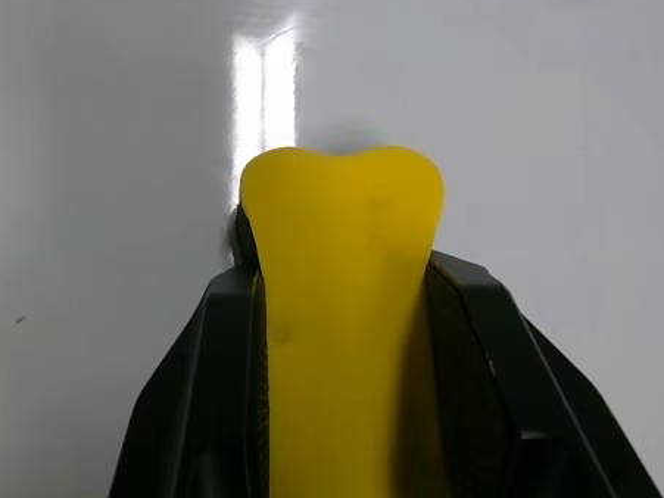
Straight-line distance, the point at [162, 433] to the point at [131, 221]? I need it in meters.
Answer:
0.050
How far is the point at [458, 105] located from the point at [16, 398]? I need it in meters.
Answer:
0.099
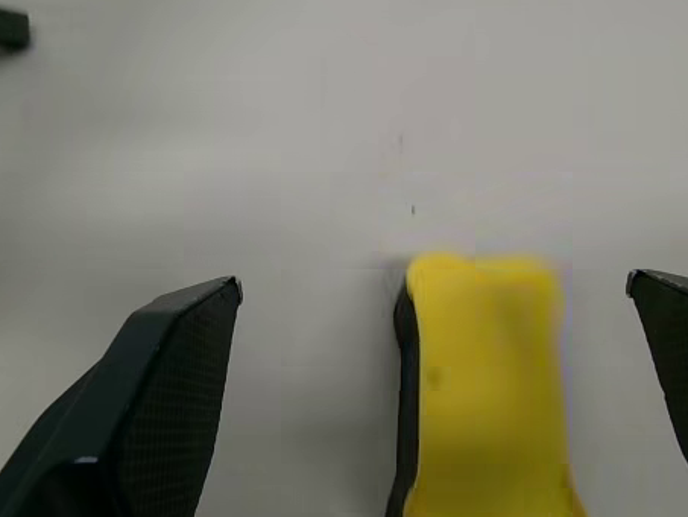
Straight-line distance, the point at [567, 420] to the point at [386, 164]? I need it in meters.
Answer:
0.089
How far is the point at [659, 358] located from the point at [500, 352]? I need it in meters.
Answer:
0.044
